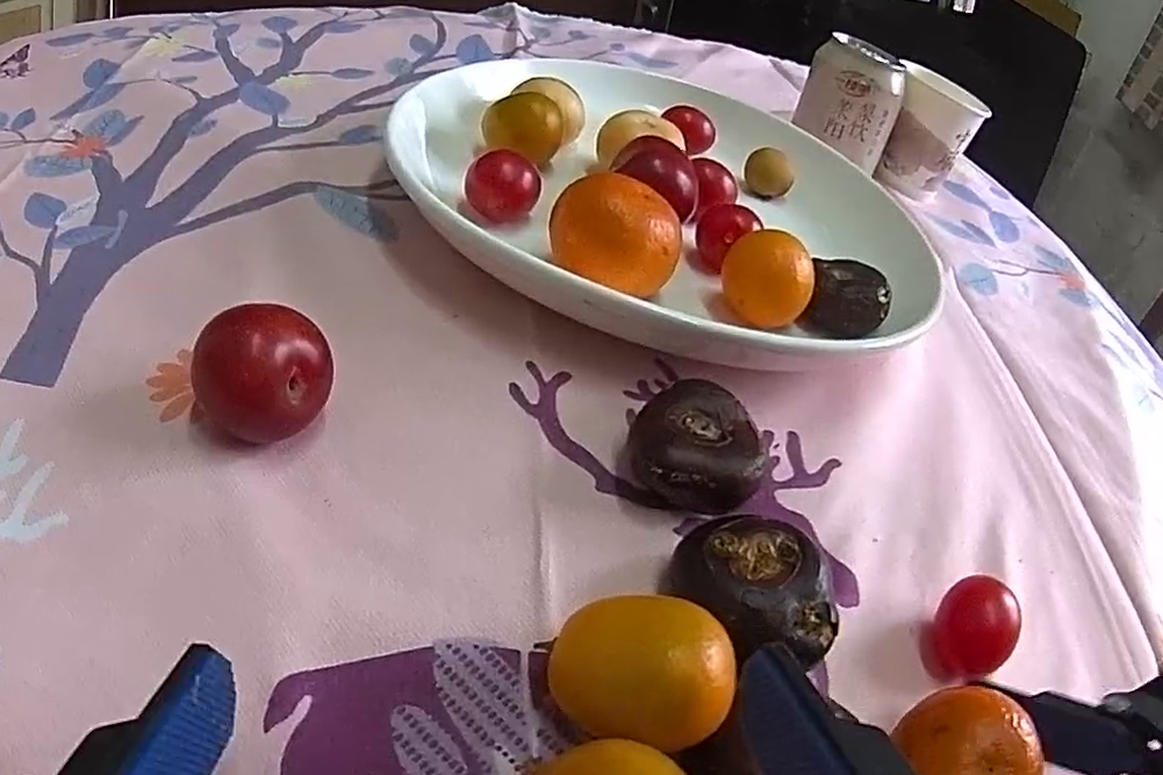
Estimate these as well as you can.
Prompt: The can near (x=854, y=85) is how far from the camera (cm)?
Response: 34.7 centimetres

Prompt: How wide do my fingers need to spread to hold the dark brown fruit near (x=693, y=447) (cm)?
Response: 3.9 centimetres

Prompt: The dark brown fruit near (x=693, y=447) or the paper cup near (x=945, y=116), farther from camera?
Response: the paper cup

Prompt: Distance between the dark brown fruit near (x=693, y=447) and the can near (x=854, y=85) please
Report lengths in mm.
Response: 324 millimetres

